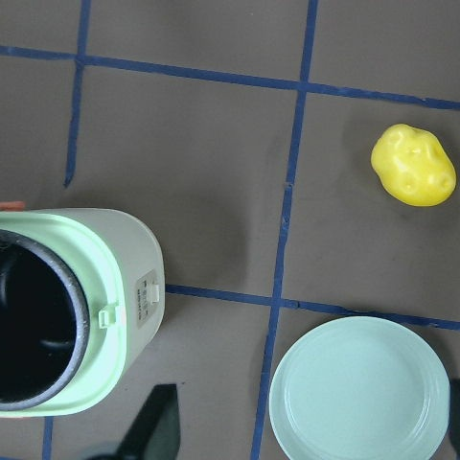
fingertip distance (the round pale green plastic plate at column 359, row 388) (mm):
374
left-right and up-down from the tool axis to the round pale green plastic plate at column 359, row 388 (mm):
right: 80 / down: 154
